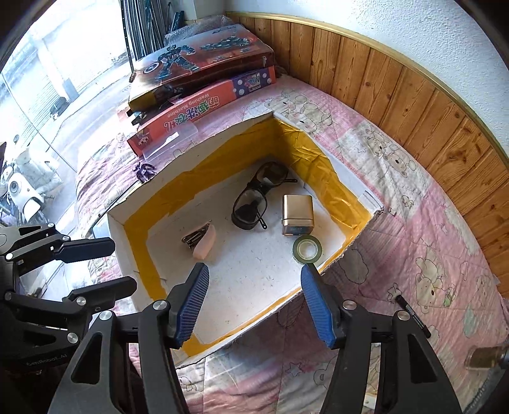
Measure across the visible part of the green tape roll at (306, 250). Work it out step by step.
Physical size ≈ 4.8 cm
Edge pixels: (292, 249), (322, 249)
Apparent size = 322 − 292 = 30 px
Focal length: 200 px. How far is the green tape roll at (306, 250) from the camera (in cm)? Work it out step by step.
Depth = focal length × physical size / apparent size = 200 × 4.8 / 30 = 32.0 cm
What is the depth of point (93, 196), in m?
0.387
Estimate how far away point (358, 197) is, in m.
0.232
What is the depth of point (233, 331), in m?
0.253
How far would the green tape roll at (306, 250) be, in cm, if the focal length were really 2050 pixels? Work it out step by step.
Depth = focal length × physical size / apparent size = 2050 × 4.8 / 30 = 328.0 cm
